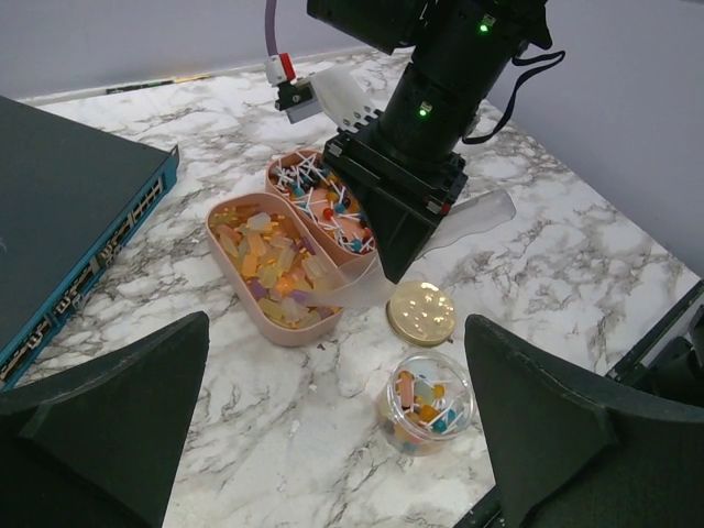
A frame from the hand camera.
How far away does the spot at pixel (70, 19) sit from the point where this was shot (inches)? About 22.0 in
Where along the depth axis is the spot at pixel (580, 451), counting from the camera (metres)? About 0.074 m
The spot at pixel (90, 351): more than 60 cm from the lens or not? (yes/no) No
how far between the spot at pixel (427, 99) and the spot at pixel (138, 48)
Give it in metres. About 0.563 m
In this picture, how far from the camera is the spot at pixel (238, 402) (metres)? About 0.410 m
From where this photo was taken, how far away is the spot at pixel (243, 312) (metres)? About 0.467 m
